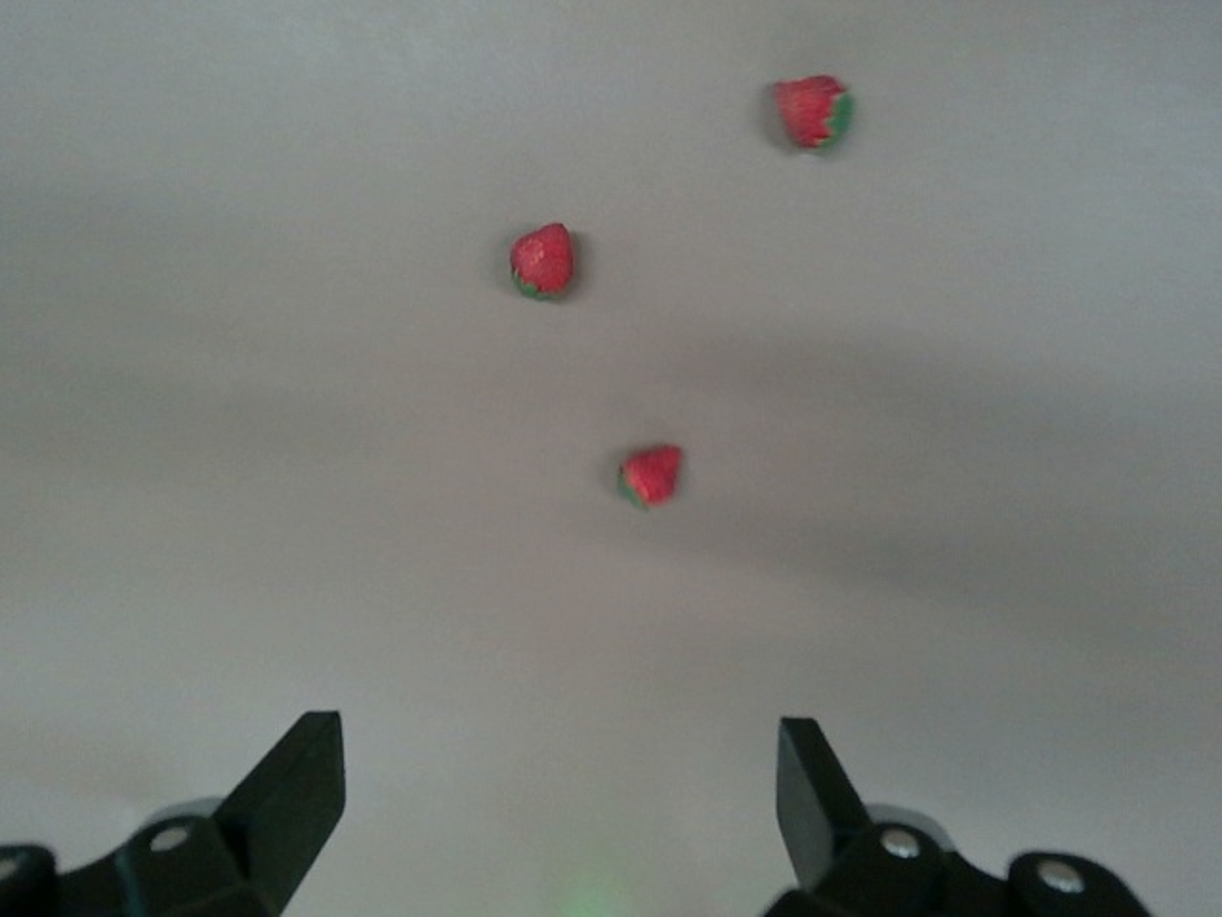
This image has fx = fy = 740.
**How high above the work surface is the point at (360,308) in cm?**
0.0 centimetres

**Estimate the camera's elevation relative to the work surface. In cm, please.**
38.8 centimetres

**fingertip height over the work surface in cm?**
25.9 centimetres

